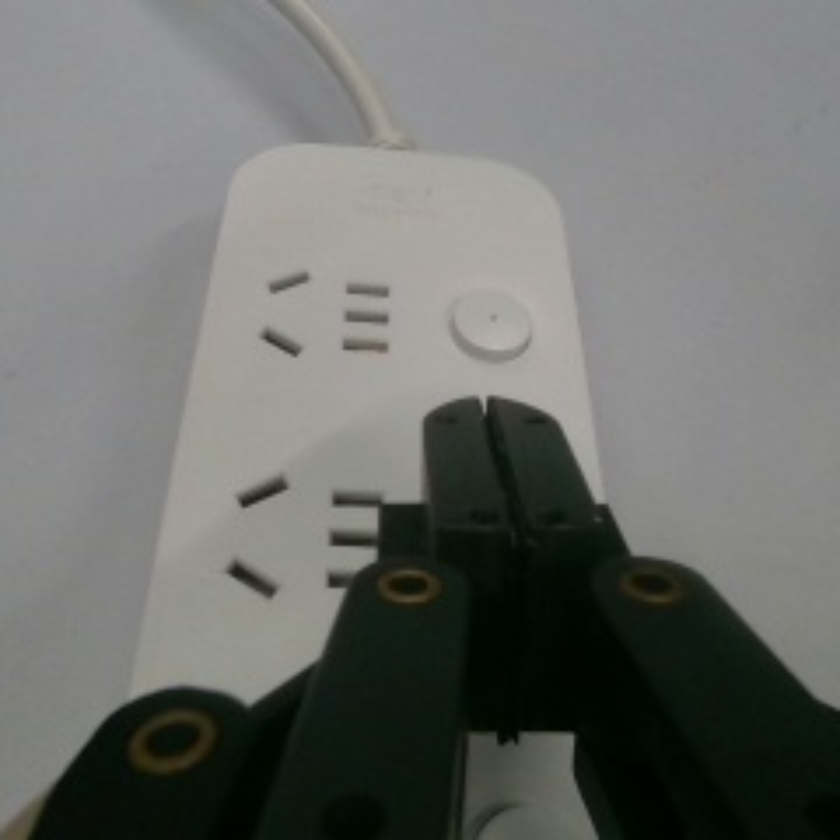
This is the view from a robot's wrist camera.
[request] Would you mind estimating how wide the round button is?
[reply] 1.4 cm
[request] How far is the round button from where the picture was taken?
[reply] 13.4 cm
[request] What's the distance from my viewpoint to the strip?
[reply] 13.1 cm
